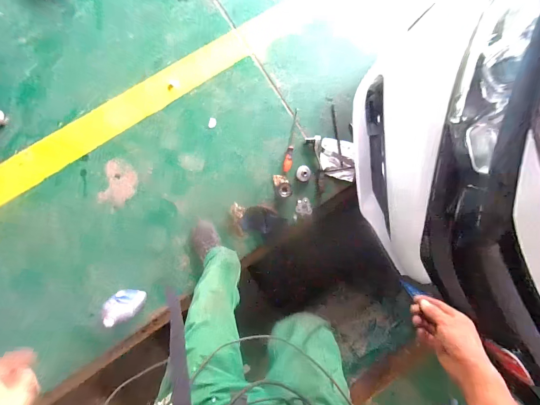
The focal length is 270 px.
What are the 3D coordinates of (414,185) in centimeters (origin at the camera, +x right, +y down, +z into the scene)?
(39.4, -4.7, 73.9)

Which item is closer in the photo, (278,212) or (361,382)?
(278,212)

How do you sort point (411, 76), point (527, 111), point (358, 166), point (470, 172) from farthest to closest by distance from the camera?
point (358, 166), point (411, 76), point (470, 172), point (527, 111)

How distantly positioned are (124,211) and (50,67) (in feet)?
2.058

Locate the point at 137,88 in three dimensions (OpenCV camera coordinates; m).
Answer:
(-0.522, -0.449, 1.067)

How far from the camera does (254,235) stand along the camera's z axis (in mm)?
1174

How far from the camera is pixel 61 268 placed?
1127mm

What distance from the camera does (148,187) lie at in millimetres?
1109

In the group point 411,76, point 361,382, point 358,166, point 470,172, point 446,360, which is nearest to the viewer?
point 446,360

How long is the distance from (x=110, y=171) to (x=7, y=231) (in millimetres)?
467

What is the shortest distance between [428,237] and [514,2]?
0.551 m

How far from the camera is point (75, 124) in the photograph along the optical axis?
106.8 centimetres

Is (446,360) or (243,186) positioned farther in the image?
(243,186)

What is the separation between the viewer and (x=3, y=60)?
0.980m

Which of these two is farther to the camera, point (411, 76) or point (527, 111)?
point (411, 76)

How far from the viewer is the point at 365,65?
1.127 metres

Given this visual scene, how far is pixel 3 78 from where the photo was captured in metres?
0.958

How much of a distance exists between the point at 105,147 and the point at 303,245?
922mm

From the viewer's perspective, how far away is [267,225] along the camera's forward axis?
1.179 meters

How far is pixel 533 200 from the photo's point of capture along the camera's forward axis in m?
0.540

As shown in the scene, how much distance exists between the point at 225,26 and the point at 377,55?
64.8 cm

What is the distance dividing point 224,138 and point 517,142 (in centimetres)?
92.9

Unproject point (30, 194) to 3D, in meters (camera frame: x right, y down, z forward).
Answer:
(-0.949, -0.030, 1.071)
